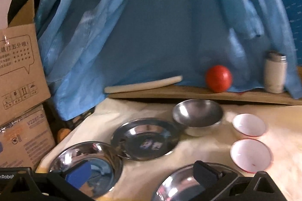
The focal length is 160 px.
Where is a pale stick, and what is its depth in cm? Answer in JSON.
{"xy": [144, 84], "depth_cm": 47.2}
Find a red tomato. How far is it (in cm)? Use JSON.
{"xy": [218, 78], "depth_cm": 36.3}
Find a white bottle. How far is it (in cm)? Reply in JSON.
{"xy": [274, 72], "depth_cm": 30.1}
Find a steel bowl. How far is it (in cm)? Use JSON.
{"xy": [198, 113], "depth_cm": 38.7}
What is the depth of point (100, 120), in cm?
47.9
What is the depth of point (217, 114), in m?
0.351
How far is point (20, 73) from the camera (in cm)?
26.0
